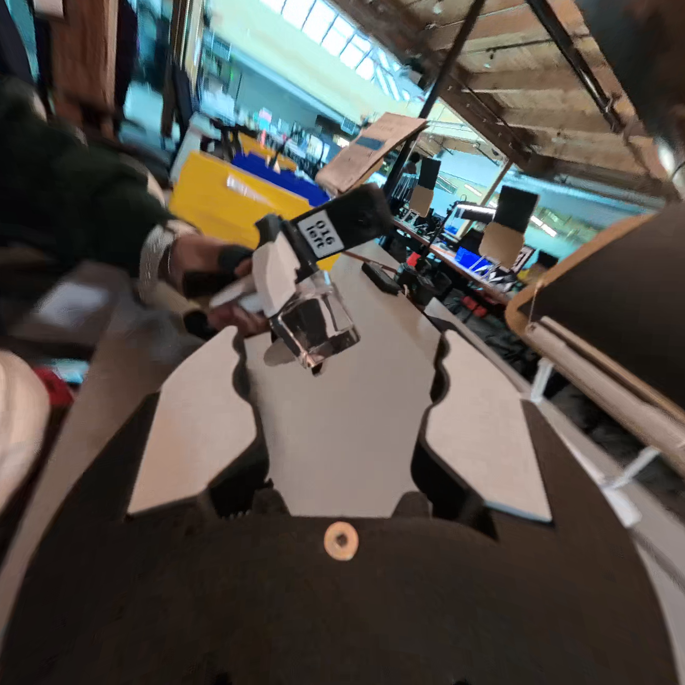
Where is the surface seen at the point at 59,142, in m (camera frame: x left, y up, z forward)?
(0.255, 0.180, 0.259)

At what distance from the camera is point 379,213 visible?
0.809 feet

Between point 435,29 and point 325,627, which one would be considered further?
point 435,29

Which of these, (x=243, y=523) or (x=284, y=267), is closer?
(x=243, y=523)

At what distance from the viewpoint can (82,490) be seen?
0.201ft

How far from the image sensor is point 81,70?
1218mm

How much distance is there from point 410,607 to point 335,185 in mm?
1369

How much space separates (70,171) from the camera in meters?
0.255

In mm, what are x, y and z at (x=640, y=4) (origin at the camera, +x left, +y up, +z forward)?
(-2019, 2287, 1944)

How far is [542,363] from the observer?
1.377 feet

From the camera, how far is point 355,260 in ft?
2.793

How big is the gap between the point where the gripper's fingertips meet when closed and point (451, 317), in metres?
0.747

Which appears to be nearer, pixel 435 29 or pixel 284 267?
pixel 284 267

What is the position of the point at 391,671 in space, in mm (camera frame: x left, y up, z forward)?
(-6, -43, 38)

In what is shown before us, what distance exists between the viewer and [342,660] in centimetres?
3.8

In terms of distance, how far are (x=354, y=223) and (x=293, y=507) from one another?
233mm

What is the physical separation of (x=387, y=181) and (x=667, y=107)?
3.016 metres

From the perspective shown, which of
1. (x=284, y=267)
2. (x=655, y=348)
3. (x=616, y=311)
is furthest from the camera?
(x=616, y=311)

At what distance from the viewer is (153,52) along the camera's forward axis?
471.2cm

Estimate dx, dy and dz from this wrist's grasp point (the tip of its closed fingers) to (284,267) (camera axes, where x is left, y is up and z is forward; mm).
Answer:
(33, 36, 22)

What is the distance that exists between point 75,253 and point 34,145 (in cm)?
9.0

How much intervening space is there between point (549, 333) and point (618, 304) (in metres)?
0.076

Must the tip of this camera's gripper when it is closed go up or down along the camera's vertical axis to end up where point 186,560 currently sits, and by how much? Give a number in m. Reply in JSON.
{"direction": "down", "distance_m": 0.043}

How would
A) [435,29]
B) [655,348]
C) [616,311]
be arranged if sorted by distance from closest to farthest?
1. [655,348]
2. [616,311]
3. [435,29]

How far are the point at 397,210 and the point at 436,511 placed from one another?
13.789ft

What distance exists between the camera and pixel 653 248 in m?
0.361

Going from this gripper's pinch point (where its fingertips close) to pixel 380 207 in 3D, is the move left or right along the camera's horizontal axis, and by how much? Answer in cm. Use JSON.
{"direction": "right", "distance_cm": 3.2}
